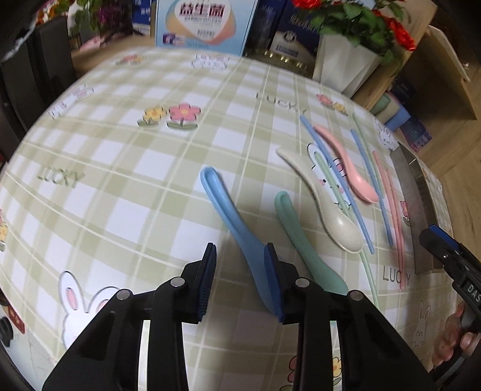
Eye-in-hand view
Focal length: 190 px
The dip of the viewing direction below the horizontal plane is 59°.
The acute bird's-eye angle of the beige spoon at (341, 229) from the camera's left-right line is 59°.
